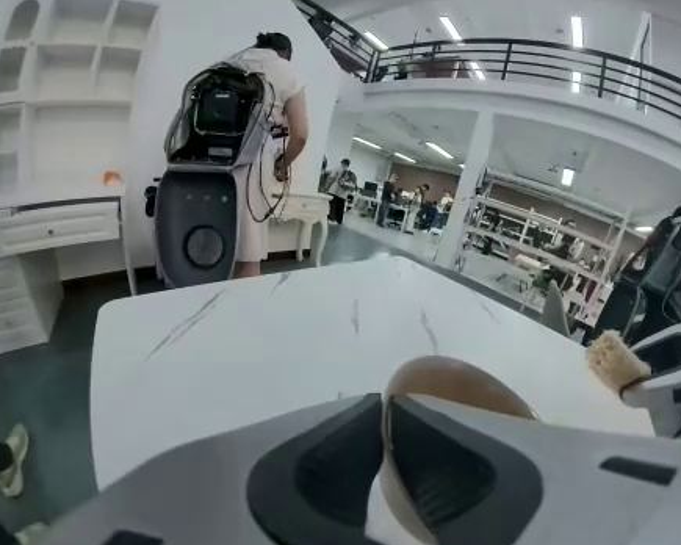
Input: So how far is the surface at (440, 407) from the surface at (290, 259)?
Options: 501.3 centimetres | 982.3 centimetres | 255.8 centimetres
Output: 255.8 centimetres
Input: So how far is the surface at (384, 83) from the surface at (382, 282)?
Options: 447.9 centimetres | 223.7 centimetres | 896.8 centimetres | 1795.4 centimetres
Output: 447.9 centimetres
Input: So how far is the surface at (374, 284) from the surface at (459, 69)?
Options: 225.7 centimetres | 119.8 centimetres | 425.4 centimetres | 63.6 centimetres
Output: 425.4 centimetres
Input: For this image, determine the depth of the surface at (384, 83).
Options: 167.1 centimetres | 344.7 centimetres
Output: 344.7 centimetres
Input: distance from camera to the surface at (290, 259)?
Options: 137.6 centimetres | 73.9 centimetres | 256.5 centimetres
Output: 256.5 centimetres
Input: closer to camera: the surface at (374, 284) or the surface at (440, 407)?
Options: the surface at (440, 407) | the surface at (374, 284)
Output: the surface at (440, 407)
